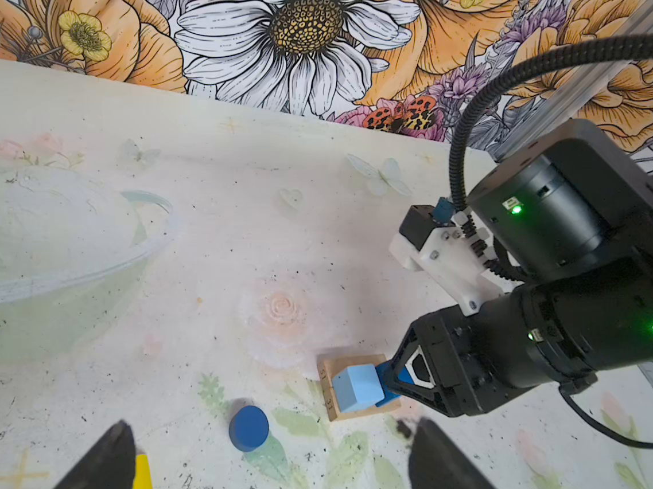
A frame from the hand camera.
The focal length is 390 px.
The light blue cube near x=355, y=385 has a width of 4.1 centimeters.
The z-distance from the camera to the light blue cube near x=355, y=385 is 33.6 centimeters.
